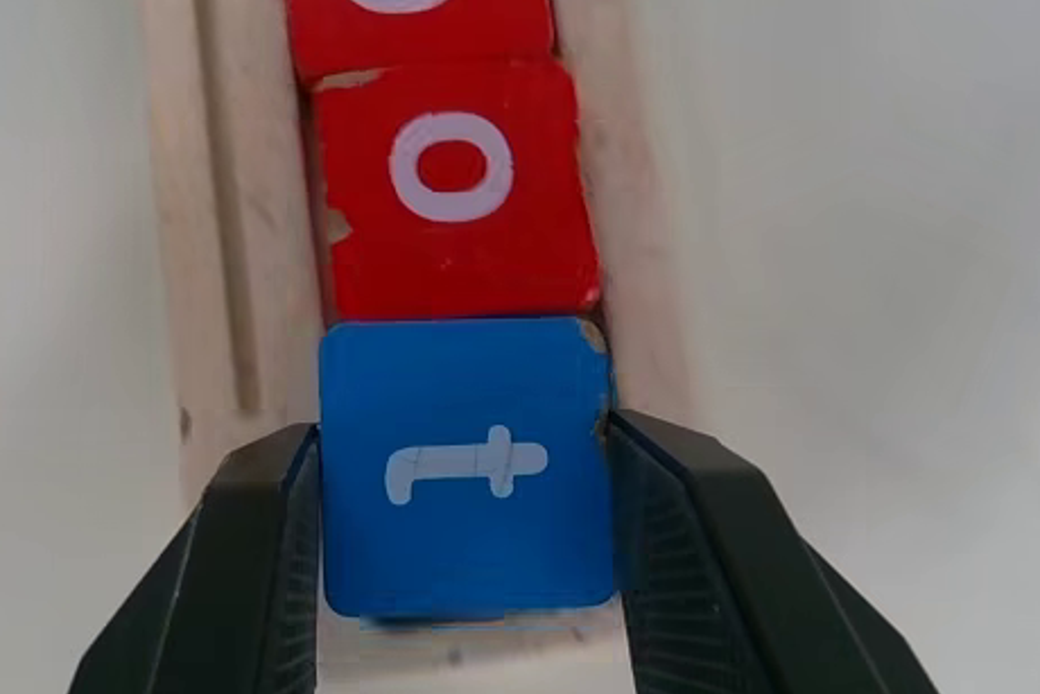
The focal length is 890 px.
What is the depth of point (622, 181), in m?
0.114
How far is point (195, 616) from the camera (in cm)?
6.5
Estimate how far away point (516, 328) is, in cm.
9.6
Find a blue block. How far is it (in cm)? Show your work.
Pixel: (489, 521)
Opposite edges: (463, 322), (470, 615)
Span in the image = sqrt((470 - 463)^2 + (615 - 322)^2) = 293 px
True span: about 3.1 cm
Depth = focal length * true span / span in the image = 890 * 3.1 / 293 = 9.4 cm
